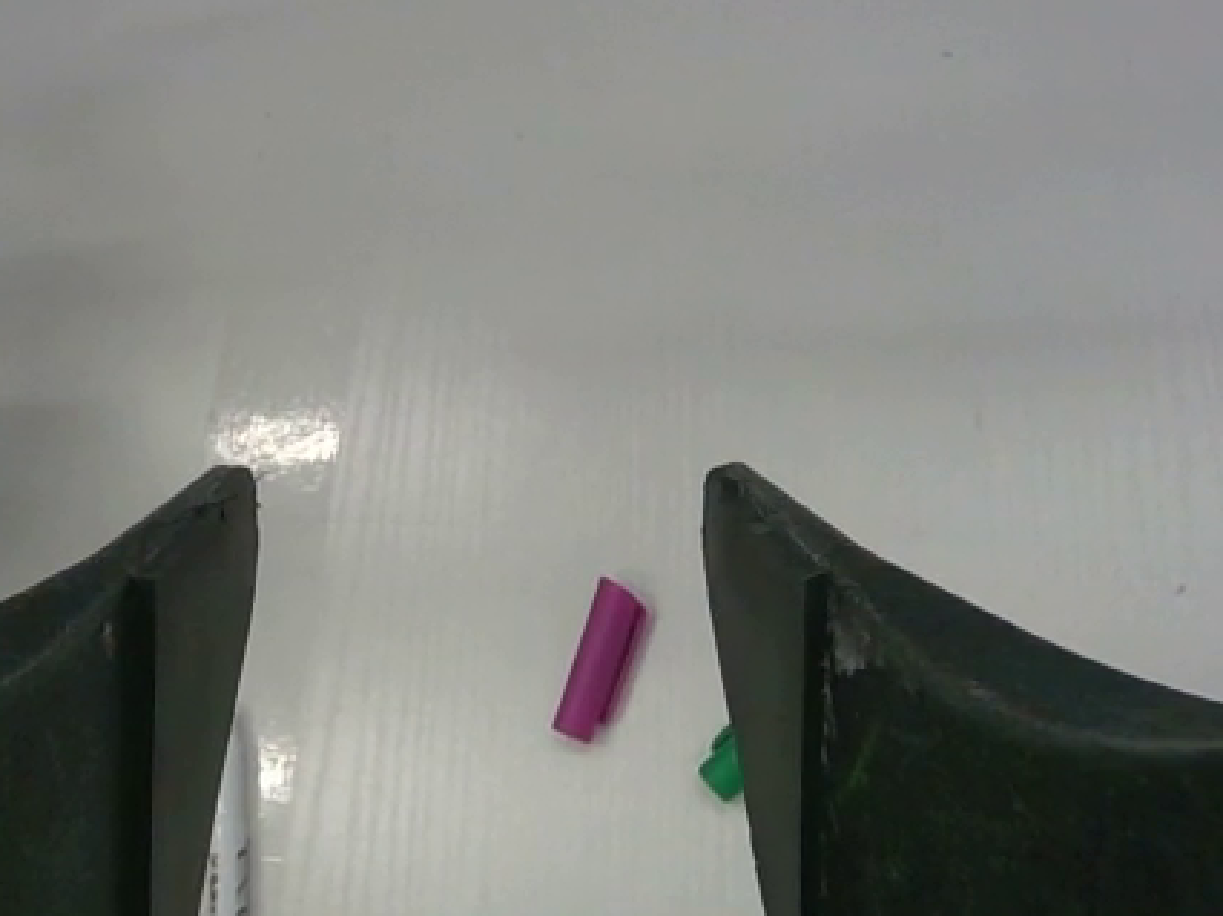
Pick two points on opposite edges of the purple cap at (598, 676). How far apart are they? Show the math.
Physical size ≈ 4.2 cm
Endpoints: (577, 742), (628, 587)
Apparent size = √((628 - 577)² + (742 - 587)²) = 163 px
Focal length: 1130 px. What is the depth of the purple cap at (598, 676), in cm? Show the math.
Distance from the camera = focal length × physical size / apparent size = 1130 × 4.2 / 163 = 29.1 cm
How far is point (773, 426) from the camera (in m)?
0.31
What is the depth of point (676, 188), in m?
0.34
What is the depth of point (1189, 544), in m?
0.27
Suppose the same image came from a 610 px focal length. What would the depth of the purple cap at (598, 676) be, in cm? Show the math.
Distance from the camera = focal length × physical size / apparent size = 610 × 4.2 / 163 = 15.7 cm
